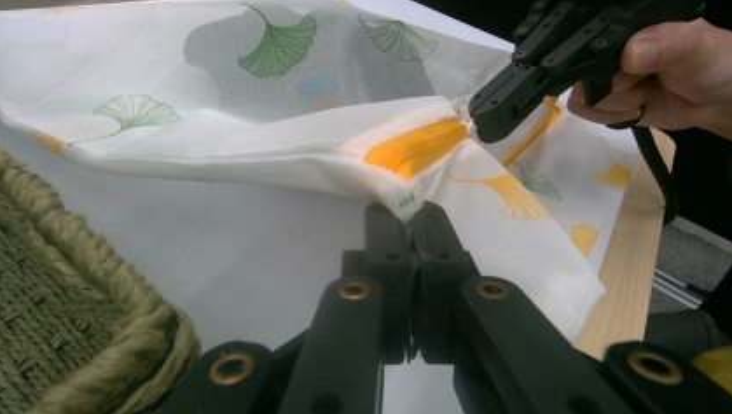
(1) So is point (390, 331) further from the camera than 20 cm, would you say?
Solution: no
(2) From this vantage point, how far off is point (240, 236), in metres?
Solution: 0.22 m
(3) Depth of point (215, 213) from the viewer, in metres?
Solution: 0.23 m
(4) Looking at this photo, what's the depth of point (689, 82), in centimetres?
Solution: 21 cm
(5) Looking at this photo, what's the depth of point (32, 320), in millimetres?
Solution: 164 mm
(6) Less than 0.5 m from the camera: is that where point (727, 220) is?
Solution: no
